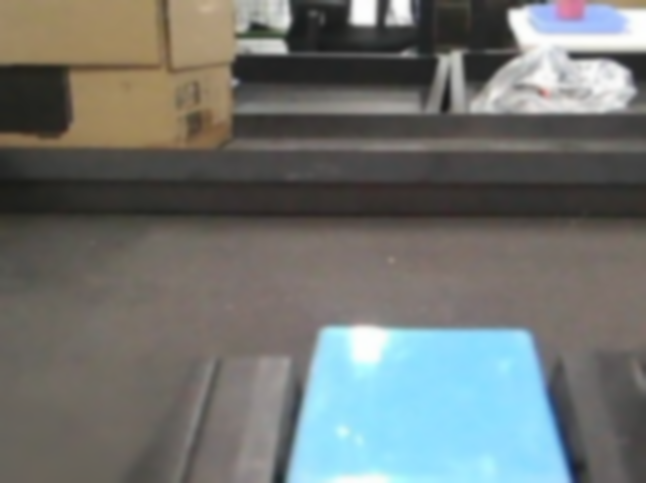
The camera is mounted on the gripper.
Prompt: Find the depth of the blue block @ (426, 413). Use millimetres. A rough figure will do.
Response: around 94 mm

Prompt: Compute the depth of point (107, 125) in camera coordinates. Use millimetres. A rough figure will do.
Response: around 980 mm

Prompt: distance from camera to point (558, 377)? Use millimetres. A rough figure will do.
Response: around 100 mm

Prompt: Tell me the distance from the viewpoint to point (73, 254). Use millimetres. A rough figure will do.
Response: around 906 mm

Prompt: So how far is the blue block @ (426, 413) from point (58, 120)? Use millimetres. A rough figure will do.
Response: around 947 mm

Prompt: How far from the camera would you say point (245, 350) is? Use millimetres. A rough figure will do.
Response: around 714 mm

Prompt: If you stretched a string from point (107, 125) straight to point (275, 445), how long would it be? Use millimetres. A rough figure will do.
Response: around 926 mm

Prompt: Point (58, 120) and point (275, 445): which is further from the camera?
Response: point (58, 120)

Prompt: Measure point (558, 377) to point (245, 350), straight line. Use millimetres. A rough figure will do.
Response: around 623 mm

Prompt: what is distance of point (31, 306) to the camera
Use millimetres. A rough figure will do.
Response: around 806 mm

